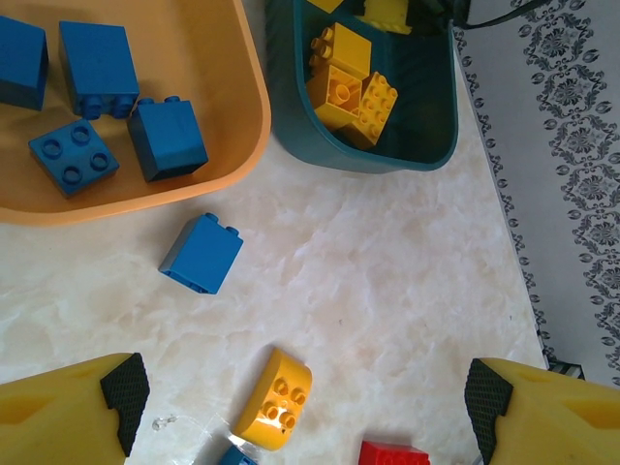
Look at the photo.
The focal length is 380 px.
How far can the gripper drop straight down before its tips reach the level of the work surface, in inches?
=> 6.8 inches.
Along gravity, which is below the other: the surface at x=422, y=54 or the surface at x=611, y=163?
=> The surface at x=422, y=54.
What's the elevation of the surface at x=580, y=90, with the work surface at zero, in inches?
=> 3.3 inches.
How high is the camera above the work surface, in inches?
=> 10.0 inches.
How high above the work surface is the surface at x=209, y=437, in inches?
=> 0.0 inches.
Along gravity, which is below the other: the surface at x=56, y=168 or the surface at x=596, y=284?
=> The surface at x=56, y=168.
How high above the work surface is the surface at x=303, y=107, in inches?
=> 2.6 inches.
